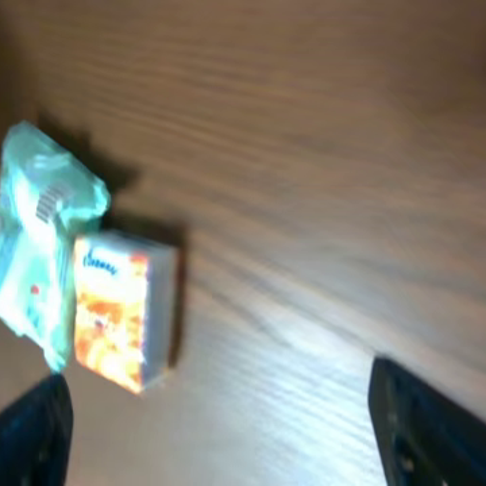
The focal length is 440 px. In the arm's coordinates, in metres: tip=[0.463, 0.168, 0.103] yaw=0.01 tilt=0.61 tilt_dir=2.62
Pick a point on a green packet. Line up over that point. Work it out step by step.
Green packet: at (54, 196)
Spot straight below the gripper: (337, 296)
Error right in the image ≈ -0.138 m
Error up in the image ≈ 0.038 m
Image right, in the arm's axes = (cos(yaw), sin(yaw)) = (cos(0.01), sin(0.01)) = (1.000, 0.010)
Image up, in the arm's axes = (-sin(yaw), cos(yaw)) = (-0.010, 1.000)
Move = error right × image right + error up × image up = -0.138 × (1.000, 0.010) + 0.038 × (-0.010, 1.000) = (-0.138, 0.037) m
Goal = tip + move = (0.463, 0.168) + (-0.138, 0.037) = (0.325, 0.205) m
Distance to move = √((-0.138)² + 0.037²) = 0.143 m
Lined up before the move (within 0.02 m)? 0.143 ≥ 0.02, so no
